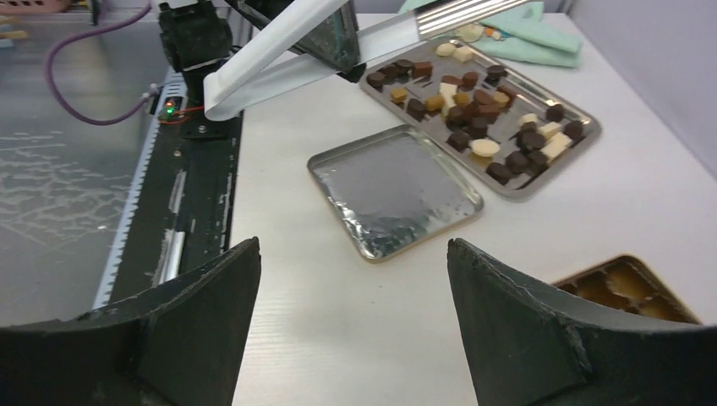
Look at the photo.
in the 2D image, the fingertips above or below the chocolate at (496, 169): below
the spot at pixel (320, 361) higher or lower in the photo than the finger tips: lower
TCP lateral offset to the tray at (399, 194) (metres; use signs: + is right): 0.059
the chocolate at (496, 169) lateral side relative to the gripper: right
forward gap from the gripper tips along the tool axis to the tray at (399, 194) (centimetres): 23.8
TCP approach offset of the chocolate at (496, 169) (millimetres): 281
